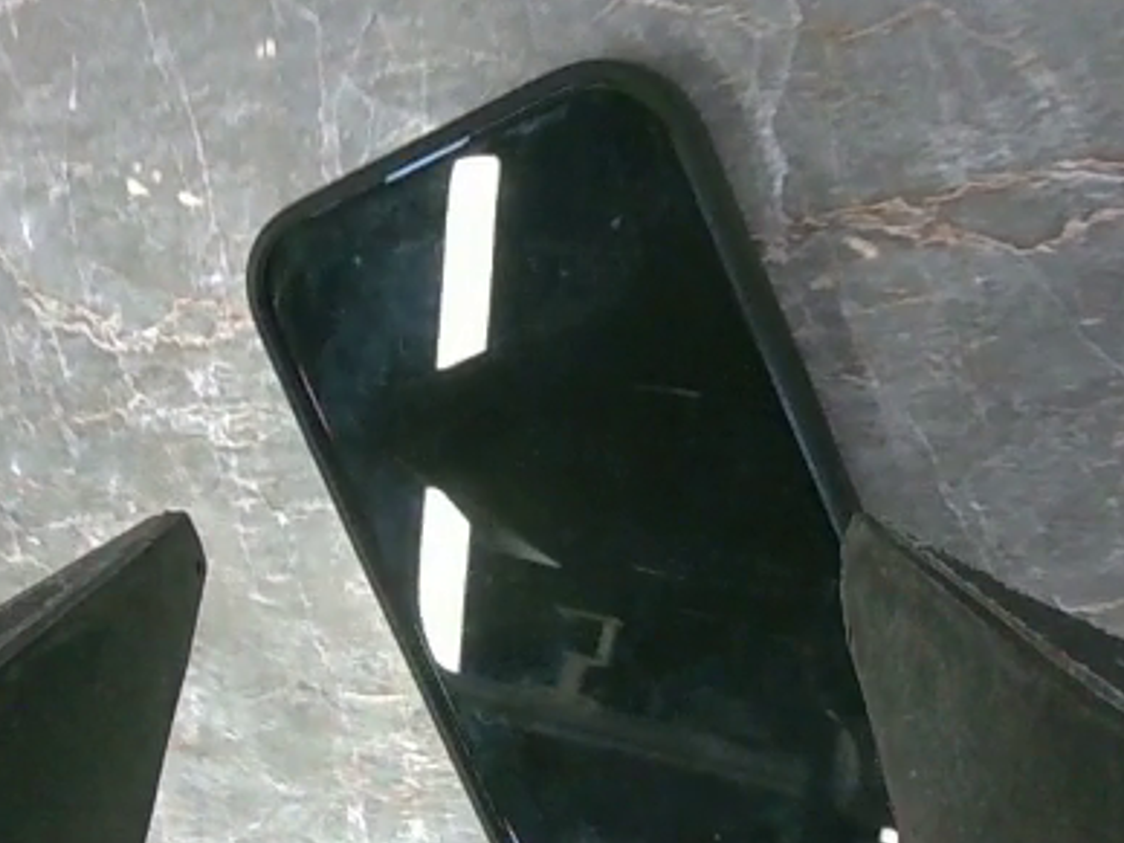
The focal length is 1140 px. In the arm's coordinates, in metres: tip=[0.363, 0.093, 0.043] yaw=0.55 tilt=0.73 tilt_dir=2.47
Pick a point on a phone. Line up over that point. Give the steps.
Phone: pixel (528, 343)
Where the gripper would land: (569, 495)
Gap right in the image ≈ -0.006 m
Gap up in the image ≈ 0.024 m
Image right, in the arm's axes = (cos(yaw), sin(yaw)) = (cos(0.55), sin(0.55)) = (0.853, 0.523)
Image up, in the arm's axes = (-sin(yaw), cos(yaw)) = (-0.523, 0.853)
Move = gap right · image right + gap up · image up = -0.006 · (0.853, 0.523) + 0.024 · (-0.523, 0.853) = (-0.018, 0.017) m
Goal = tip + move = (0.363, 0.093) + (-0.018, 0.017) = (0.345, 0.110) m
Length of the move = √((-0.018)² + 0.017²) = 0.025 m
Lined up before the move (within 0.02 m)? 0.025 ≥ 0.02, so no
